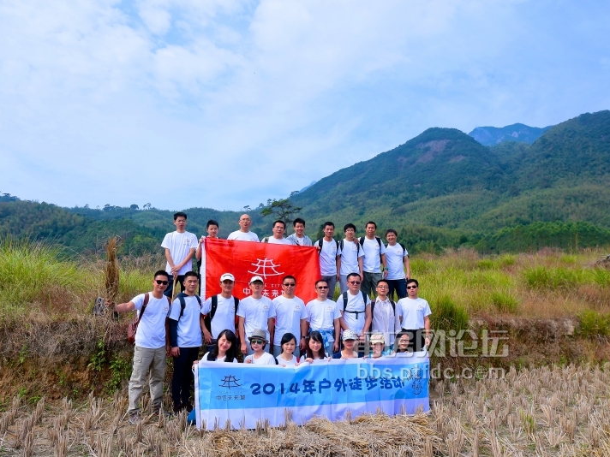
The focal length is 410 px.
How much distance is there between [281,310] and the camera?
5.68 metres

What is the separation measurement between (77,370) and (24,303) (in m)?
1.65

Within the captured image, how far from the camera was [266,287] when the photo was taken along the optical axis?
22.7ft

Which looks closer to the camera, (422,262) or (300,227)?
(300,227)

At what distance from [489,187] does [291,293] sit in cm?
7038

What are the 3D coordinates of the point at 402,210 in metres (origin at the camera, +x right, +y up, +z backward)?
(14.64, 2.63, -62.38)

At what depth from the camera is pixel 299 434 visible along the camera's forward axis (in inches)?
176

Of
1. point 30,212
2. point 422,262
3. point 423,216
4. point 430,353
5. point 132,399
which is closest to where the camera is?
point 132,399

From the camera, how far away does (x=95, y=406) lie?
5508 mm

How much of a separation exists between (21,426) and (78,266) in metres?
4.22

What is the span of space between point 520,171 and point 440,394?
76.7 metres

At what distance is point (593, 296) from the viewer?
10135mm

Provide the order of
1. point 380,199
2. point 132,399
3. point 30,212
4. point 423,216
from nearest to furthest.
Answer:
point 132,399 → point 30,212 → point 423,216 → point 380,199

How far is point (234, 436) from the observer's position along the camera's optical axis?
431cm

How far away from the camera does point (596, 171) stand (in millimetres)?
61295

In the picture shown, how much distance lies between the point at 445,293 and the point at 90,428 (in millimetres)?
7002

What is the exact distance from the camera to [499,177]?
72.7 metres

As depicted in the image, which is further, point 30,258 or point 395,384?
point 30,258

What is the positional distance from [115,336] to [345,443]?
400cm

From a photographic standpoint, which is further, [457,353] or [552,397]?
[457,353]

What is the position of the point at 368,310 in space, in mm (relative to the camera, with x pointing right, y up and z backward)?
(940, -1207, -6094)

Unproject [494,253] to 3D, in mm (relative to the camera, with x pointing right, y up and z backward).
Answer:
(9802, -1310, -21452)

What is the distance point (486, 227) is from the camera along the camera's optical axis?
46791 millimetres
